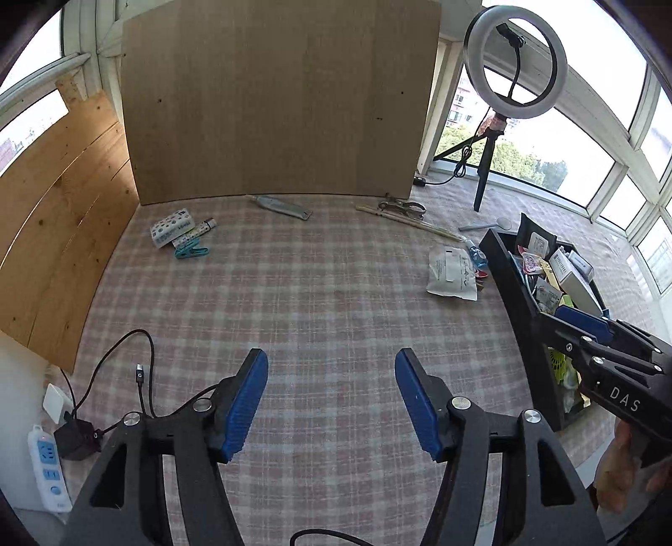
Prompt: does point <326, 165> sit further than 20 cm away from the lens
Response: yes

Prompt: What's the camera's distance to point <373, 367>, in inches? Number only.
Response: 11.0

